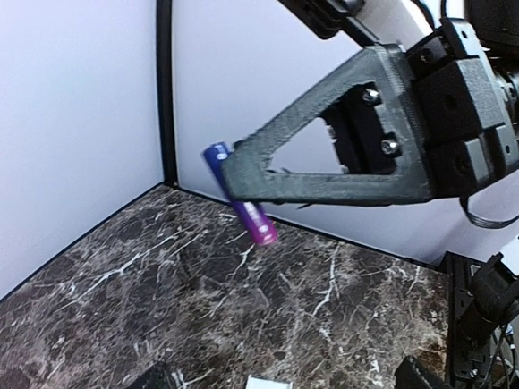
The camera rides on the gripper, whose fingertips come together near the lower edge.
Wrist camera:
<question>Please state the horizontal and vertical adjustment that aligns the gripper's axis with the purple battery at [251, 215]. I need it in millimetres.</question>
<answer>Left by 13 millimetres, then up by 41 millimetres</answer>
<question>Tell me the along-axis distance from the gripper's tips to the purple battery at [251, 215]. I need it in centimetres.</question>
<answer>Approximately 4.1 centimetres</answer>
